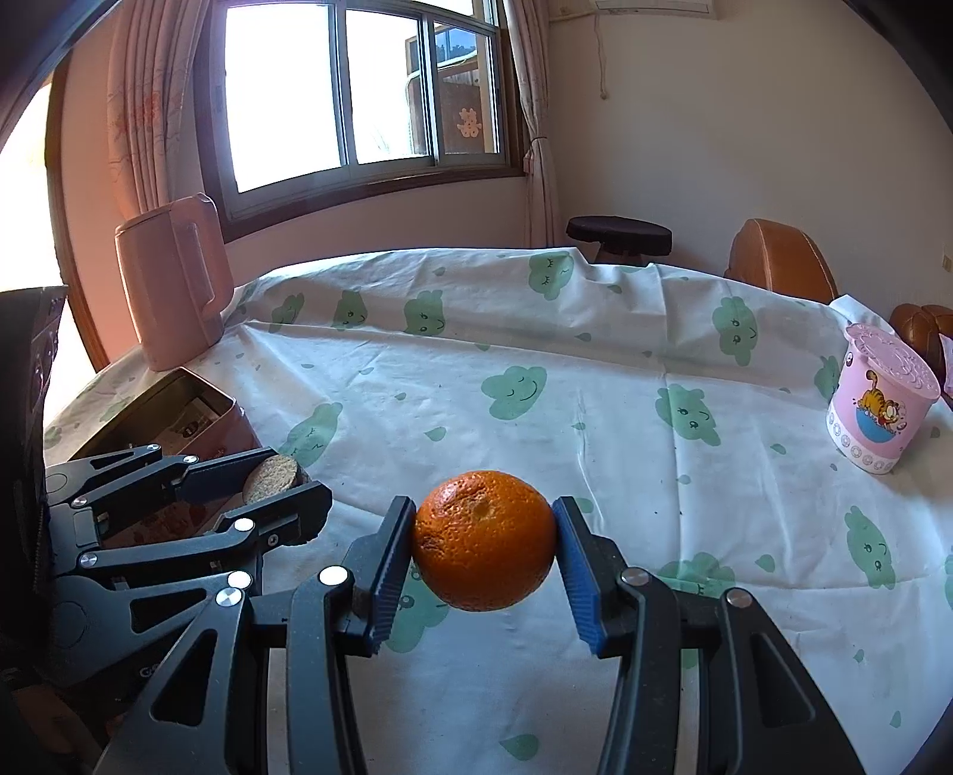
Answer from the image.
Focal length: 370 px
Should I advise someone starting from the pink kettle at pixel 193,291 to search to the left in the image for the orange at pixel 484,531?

no

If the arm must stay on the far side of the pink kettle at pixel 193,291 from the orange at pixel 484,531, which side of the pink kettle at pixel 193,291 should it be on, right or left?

left

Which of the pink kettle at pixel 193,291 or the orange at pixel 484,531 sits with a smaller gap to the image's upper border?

the pink kettle

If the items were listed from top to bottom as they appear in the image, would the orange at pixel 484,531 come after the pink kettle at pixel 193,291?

yes

